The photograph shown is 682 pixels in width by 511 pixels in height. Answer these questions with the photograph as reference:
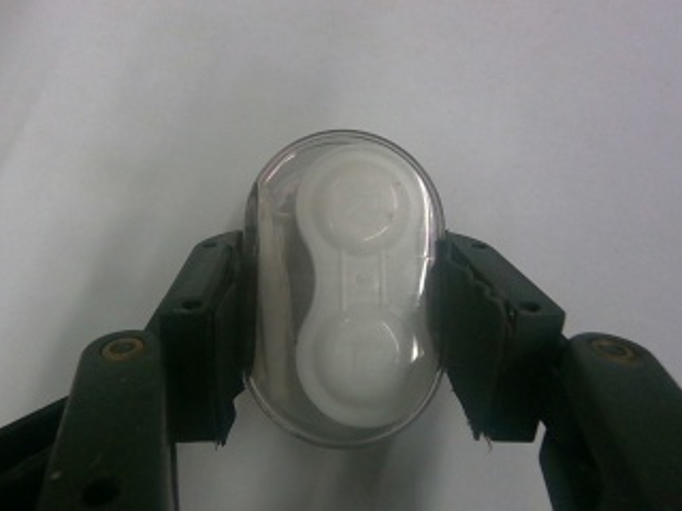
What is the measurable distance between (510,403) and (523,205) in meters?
0.067

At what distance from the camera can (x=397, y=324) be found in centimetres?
8.2

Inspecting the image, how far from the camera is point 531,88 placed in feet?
0.438

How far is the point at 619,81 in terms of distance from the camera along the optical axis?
135 mm

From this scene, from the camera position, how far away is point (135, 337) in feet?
0.221

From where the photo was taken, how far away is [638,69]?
0.136m

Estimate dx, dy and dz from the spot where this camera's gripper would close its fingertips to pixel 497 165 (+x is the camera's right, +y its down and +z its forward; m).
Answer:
(0.043, -0.031, 0.016)

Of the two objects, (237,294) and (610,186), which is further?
(610,186)

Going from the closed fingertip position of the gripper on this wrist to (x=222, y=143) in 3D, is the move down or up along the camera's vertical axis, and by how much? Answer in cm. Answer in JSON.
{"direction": "up", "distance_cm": 3.8}

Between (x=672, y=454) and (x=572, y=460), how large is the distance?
0.015 m

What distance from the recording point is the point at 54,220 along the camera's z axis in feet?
0.391

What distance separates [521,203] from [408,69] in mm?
49

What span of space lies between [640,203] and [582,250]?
0.020 m

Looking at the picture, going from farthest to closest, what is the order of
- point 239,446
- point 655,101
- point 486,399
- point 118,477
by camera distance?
1. point 655,101
2. point 239,446
3. point 486,399
4. point 118,477

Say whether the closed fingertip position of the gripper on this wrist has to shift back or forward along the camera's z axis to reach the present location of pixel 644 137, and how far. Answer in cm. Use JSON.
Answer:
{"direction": "forward", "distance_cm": 1.9}

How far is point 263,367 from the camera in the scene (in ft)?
0.287

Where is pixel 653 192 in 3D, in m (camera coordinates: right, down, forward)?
(0.082, -0.017, 0.129)

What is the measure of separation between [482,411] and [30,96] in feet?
0.468

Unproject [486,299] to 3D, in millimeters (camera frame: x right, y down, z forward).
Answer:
(23, 7, 76)

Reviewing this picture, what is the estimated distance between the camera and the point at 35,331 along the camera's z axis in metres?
0.114

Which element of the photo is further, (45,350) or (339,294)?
(45,350)

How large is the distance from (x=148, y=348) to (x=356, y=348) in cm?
3.4

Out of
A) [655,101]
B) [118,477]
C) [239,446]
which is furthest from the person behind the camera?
[655,101]

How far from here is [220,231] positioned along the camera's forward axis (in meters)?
0.121

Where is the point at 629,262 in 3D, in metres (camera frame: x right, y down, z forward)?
(0.073, 0.002, 0.126)

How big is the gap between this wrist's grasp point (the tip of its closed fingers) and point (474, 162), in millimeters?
51

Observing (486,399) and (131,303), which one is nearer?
(486,399)
